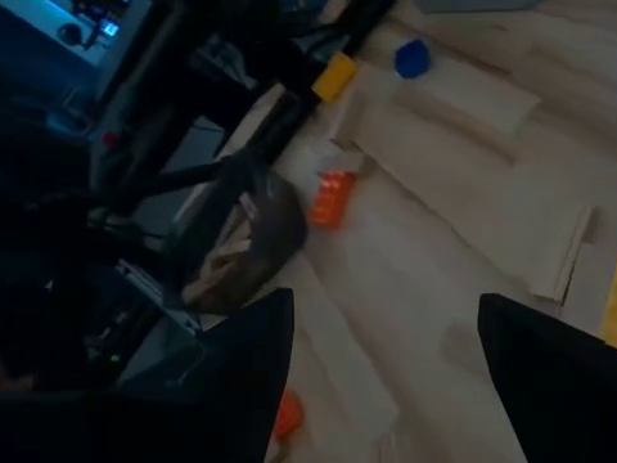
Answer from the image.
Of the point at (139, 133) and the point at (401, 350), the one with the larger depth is the point at (139, 133).
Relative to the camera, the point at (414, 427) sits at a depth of 31.8 cm.
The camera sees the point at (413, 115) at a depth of 45.3 cm.
